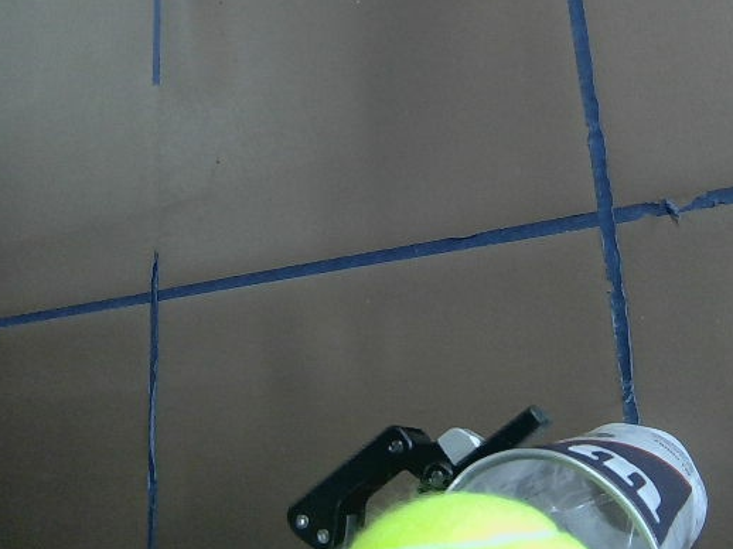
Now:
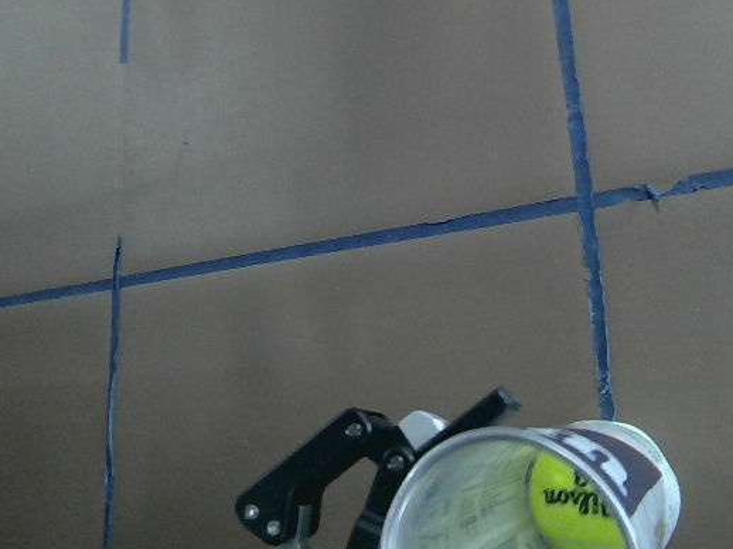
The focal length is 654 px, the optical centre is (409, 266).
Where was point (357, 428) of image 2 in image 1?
[399, 444]
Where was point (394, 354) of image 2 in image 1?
[423, 364]
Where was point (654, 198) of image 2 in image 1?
[674, 213]
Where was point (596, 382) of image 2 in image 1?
[620, 392]
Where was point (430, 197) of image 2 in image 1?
[456, 213]
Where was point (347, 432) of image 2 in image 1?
[390, 448]
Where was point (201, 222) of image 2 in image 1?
[235, 238]
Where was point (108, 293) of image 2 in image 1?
[146, 306]
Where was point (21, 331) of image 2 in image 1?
[64, 344]
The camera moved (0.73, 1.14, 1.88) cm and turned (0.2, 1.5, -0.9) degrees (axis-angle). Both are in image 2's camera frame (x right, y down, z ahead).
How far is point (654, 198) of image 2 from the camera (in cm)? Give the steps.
Match in image 1: (674, 213)
Lens distortion: small
Without the rotation = (674, 213) rotated by (-0.2, -1.5, 0.9) degrees = (655, 220)
Disparity in y = 220 − 198 = 22 px
Pixels from centre = 220 − 266 = -46 px
Depth = (focal length × move down − pixels from centre × move ahead) / disparity = (654 × 1.14 − (-46) × 1.88) / 22 = (745.56 − (-86.48)) / 22 = 832.04 / 22 = 37.8 cm
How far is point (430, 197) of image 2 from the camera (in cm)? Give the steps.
Match in image 1: (456, 213)
Lens distortion: small
Without the rotation = (456, 213) rotated by (-0.2, -1.5, 0.9) degrees = (440, 216)
Disparity in y = 216 − 197 = 19 px
Pixels from centre = 216 − 266 = -50 px
Depth = (focal length × move down − pixels from centre × move ahead) / disparity = (654 × 1.14 − (-50) × 1.88) / 19 = (745.56 − (-94)) / 19 = 839.56 / 19 = 44.2 cm
